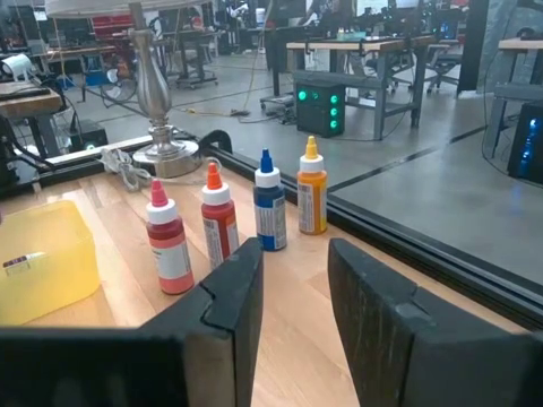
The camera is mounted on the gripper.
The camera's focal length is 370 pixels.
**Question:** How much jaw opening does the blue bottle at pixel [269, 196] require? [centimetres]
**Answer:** 3.3 centimetres.

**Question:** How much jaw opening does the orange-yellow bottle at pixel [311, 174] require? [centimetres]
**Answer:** 3.4 centimetres.

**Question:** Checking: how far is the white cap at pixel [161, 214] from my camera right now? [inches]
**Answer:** 13.2 inches.

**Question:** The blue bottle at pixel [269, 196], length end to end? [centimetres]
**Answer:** 11.7 centimetres.

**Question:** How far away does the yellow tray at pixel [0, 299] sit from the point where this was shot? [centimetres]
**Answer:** 32.3 centimetres.

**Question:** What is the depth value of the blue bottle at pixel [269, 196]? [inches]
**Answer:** 15.8 inches.

